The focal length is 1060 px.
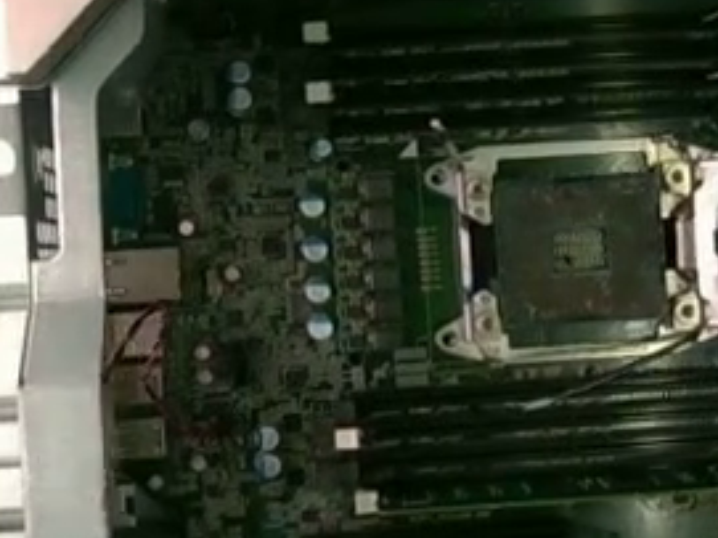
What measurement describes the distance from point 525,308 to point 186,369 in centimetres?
11.8

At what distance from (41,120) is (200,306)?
14.5 centimetres

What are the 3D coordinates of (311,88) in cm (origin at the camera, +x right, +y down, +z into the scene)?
(-1.6, -5.9, 34.5)

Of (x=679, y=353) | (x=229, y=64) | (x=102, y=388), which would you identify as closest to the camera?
(x=102, y=388)

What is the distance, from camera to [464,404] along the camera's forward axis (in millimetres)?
368

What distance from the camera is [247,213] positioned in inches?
14.15

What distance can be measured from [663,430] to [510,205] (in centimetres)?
9.4

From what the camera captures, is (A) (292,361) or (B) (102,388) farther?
(A) (292,361)

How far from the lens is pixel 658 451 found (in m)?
0.375

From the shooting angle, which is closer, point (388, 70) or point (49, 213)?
point (49, 213)

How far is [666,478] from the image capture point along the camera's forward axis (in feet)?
1.224

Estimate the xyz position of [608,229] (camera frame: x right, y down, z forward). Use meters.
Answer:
(0.085, -0.014, 0.373)

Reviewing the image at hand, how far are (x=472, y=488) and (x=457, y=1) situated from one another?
0.168 metres

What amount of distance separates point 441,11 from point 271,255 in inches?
4.05

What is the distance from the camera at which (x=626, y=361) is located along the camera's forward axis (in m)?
0.376

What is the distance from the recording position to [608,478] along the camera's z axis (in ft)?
1.229

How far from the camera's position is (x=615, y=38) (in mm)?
374

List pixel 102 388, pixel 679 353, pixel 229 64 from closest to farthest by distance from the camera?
pixel 102 388 < pixel 229 64 < pixel 679 353

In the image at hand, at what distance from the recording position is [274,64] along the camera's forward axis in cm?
35.7

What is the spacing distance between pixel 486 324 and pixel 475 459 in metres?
0.046

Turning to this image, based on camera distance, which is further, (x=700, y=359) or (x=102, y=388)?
(x=700, y=359)

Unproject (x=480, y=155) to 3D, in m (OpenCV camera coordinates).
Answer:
(0.041, -0.040, 0.368)

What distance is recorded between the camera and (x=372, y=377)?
0.366 m
